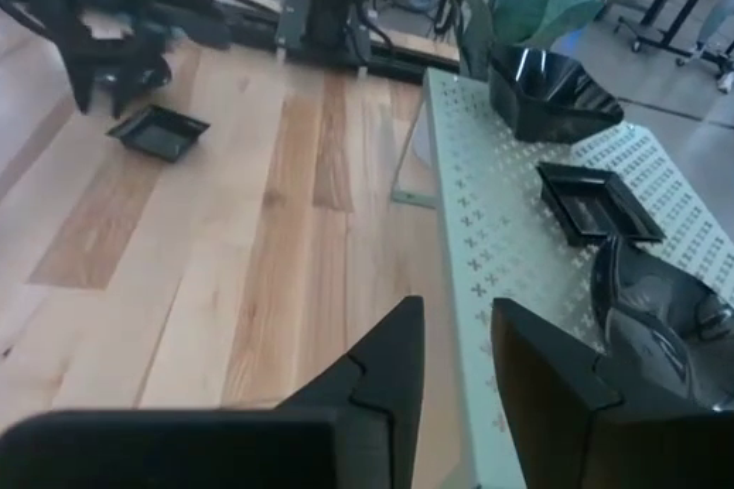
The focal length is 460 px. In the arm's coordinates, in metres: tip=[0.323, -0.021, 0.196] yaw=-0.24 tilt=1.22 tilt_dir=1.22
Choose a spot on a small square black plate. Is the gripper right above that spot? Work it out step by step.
Small square black plate: pixel (157, 130)
Going straight down, the gripper lands: below the picture
Gap right in the picture ≈ -0.207 m
Gap up in the picture ≈ 0.316 m
Picture right, in the arm's axes = (cos(yaw), sin(yaw)) = (cos(-0.24), sin(-0.24)) = (0.971, -0.238)
Picture up, in the arm's axes = (-sin(yaw), cos(yaw)) = (0.238, 0.971)
Move = gap right × picture right + gap up × picture up = -0.207 × (0.971, -0.238) + 0.316 × (0.238, 0.971) = (-0.126, 0.356) m
Goal = tip + move = (0.323, -0.021) + (-0.126, 0.356) = (0.197, 0.335) m
Length of the move = √((-0.126)² + 0.356²) = 0.378 m
Lined up (within 0.02 m)? 0.378 ≥ 0.02, so no
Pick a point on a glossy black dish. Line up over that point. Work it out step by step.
Glossy black dish: pixel (676, 334)
Going straight down, the gripper lands: below the picture
Gap right in the picture ≈ 0.122 m
Gap up in the picture ≈ 0.053 m
Picture right, in the arm's axes = (cos(yaw), sin(yaw)) = (cos(-0.24), sin(-0.24)) = (0.971, -0.238)
Picture up, in the arm's axes = (-sin(yaw), cos(yaw)) = (0.238, 0.971)
Move = gap right × picture right + gap up × picture up = 0.122 × (0.971, -0.238) + 0.053 × (0.238, 0.971) = (0.131, 0.022) m
Goal = tip + move = (0.323, -0.021) + (0.131, 0.022) = (0.454, 0.001) m
Length of the move = √(0.131² + 0.022²) = 0.133 m
Lined up before moving (within 0.02 m)? 0.133 ≥ 0.02, so no
